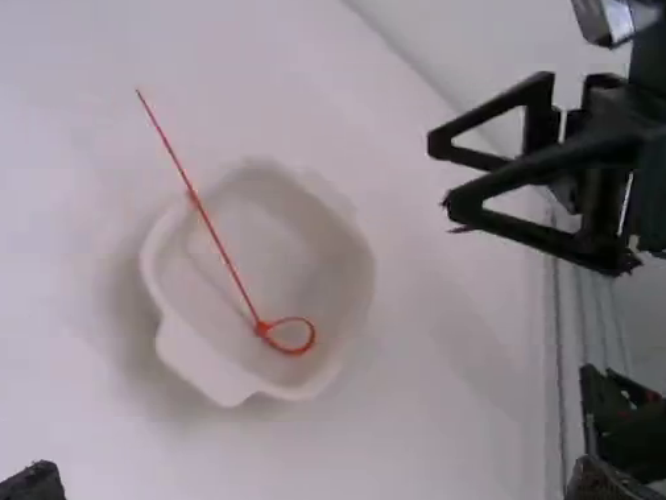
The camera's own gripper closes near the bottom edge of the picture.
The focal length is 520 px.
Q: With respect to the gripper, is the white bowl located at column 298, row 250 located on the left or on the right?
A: left
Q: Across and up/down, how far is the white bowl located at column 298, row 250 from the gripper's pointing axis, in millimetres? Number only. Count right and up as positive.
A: (-14, -79)
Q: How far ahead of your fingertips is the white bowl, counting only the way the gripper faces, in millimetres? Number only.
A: 334
